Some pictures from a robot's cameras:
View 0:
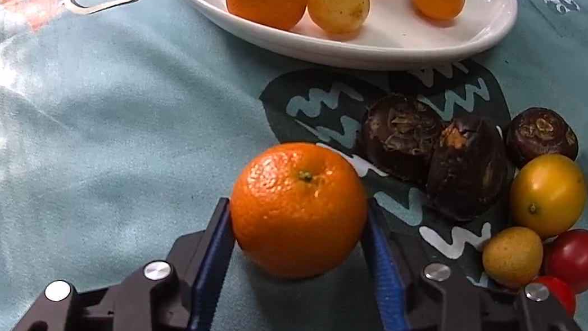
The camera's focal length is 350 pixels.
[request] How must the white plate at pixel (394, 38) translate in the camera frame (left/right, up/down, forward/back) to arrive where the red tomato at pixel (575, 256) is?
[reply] right: 55 millimetres / down: 106 millimetres / back: 104 millimetres
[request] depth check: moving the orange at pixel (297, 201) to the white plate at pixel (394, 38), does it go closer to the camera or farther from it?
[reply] farther
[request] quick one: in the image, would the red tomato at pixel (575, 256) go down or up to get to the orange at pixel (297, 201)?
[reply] up
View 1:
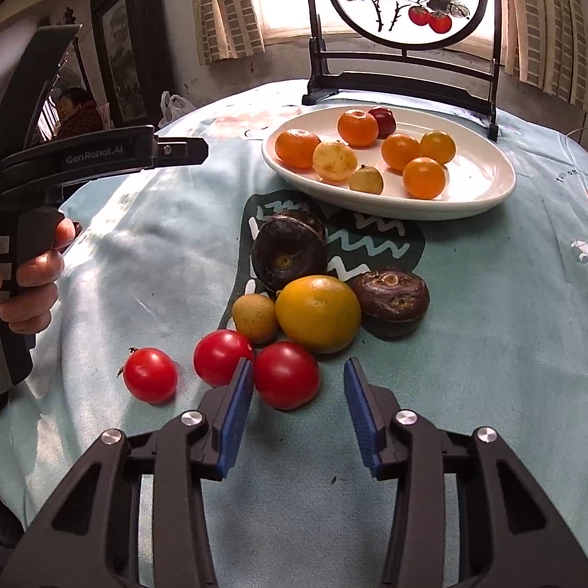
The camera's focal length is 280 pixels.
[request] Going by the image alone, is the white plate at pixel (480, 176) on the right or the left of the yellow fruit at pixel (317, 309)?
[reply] right
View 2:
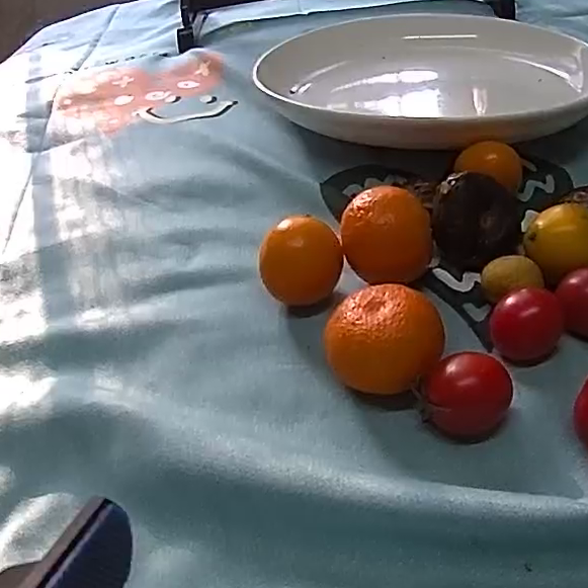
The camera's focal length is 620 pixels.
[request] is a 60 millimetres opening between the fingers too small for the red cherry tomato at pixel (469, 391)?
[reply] no
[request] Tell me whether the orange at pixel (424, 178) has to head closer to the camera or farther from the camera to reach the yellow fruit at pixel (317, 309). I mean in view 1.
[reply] closer
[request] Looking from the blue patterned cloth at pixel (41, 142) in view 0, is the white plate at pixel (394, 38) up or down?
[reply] up
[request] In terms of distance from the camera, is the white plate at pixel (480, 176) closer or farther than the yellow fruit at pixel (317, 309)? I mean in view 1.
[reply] farther
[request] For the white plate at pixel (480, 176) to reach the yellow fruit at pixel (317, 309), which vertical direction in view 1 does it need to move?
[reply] down
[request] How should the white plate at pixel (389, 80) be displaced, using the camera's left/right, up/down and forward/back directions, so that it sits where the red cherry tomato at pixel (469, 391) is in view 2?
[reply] right: 24 millimetres / down: 211 millimetres / back: 240 millimetres
